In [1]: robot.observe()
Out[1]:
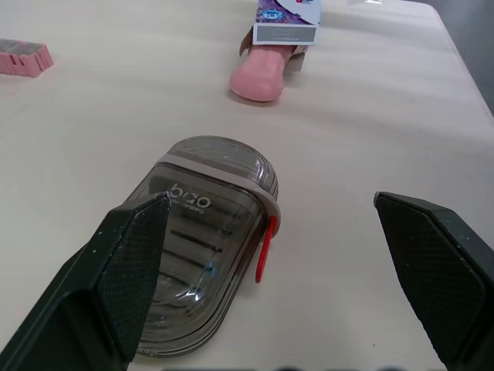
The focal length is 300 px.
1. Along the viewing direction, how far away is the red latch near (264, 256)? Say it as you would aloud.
Sixteen centimetres.
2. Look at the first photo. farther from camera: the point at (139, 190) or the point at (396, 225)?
The point at (139, 190).
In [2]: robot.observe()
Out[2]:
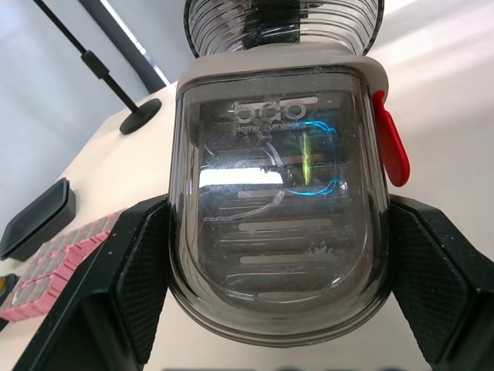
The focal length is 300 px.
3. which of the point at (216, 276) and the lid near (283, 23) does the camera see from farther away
The lid near (283, 23).
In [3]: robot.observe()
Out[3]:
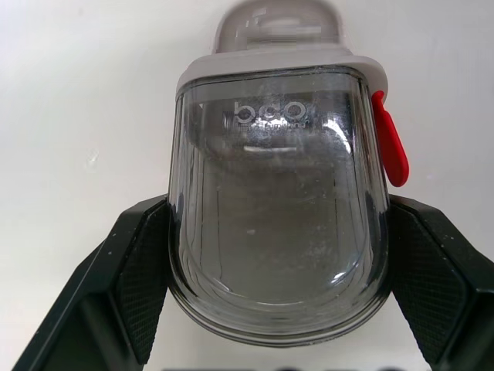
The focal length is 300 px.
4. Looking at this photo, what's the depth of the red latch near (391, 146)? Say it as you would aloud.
Ten centimetres.
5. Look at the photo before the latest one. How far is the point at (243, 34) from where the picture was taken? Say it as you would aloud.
Twelve centimetres.
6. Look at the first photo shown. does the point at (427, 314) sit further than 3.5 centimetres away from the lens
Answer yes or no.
Yes.
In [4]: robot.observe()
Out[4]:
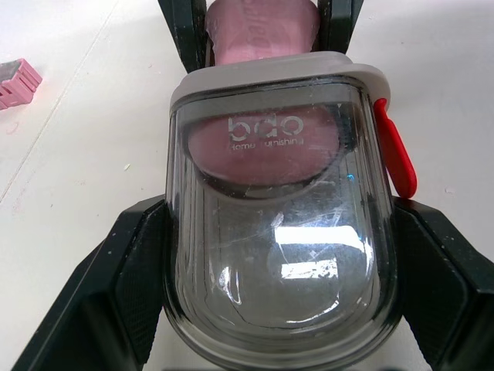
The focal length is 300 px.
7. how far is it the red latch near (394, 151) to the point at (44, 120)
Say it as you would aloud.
Twenty-five centimetres.
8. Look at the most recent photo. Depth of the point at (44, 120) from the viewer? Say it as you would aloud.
Twenty-three centimetres.
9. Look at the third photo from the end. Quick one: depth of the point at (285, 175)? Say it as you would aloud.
Nine centimetres.
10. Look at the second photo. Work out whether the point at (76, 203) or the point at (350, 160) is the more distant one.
The point at (76, 203).
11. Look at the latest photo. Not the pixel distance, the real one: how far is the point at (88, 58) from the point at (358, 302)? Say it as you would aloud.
Thirty centimetres.
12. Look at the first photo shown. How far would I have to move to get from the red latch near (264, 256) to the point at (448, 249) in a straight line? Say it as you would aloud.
Ten centimetres.
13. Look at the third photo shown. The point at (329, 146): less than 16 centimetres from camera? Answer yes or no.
Yes.
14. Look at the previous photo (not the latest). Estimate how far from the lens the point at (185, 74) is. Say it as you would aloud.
Ten centimetres.
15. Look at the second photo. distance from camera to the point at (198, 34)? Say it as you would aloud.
Thirteen centimetres.
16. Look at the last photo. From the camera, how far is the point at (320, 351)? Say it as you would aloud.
Seven centimetres.
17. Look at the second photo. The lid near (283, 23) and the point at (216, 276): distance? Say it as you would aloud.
Nine centimetres.
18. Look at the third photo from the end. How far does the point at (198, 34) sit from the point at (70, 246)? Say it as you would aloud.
Thirty centimetres.
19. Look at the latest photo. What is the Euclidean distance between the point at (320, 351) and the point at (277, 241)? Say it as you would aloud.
Three centimetres.
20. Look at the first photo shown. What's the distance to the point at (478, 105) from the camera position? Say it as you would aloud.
Thirty-one centimetres.
